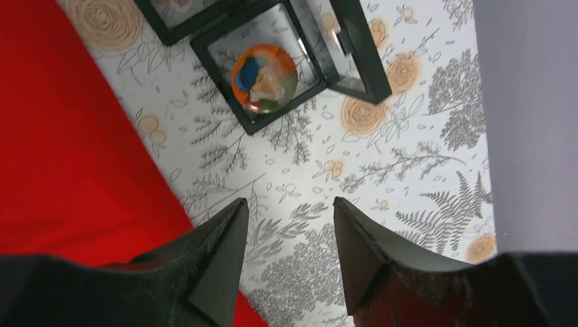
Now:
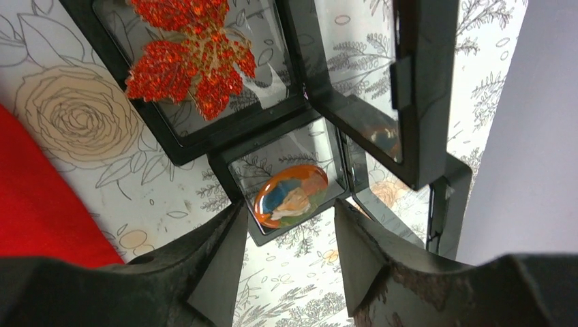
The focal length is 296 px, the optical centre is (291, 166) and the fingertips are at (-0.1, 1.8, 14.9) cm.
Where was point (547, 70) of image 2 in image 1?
out of view
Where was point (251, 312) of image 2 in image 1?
[265, 226]
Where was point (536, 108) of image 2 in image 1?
out of view
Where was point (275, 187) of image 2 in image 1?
[246, 62]
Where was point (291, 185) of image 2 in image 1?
[260, 63]
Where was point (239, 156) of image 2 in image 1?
[215, 39]
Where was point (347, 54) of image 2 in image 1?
out of view
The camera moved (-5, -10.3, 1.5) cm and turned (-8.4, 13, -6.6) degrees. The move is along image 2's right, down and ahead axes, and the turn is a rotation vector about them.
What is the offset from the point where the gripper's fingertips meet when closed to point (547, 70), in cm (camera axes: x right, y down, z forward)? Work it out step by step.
In image 1: out of view, so can't triangulate
Estimated depth ≈ 20.0 cm
Right of the camera ≈ 17.5 cm
Down from the camera ≈ -6.6 cm
From the fingertips = (right, down, depth) - fingertips = (17.5, -6.6, 20.0) - (-0.1, 1.8, 14.9) = (17.6, -8.4, 5.1) cm
If I closed now, would that point be between the fingertips? no
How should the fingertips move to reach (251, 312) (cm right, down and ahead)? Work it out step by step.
In image 1: (265, 226)
Lens distortion: small
With the camera's turn undone = (265, 226) rotated by (8.4, -13, 6.6) degrees = (191, 176)
Shift in y = 176 - 312 = -136 px
Pixels from centre = 176 - 166 = 10 px
Depth = (focal length · move down - pixels from centre · move ahead) / shift = (296 · (-10.3) - 10 · 1.5) / (-136) = (-3048.8 - 15) / (-136) = -3063.8 / (-136) = 22.5 cm
Right of the camera = (x - centre x) · depth / focal length = (251 - 291) · 22.5 / 296 = -3.0 cm
Down from the camera = (y - centre y) · depth / focal length = (312 - 166) · 22.5 / 296 = 11.1 cm
From the fingertips = (right, down, depth) - fingertips = (-3.0, 11.1, 22.5) - (-0.1, 1.8, 14.9) = (-2.9, 9.3, 7.6) cm
If I closed now, would that point be between the fingertips? no
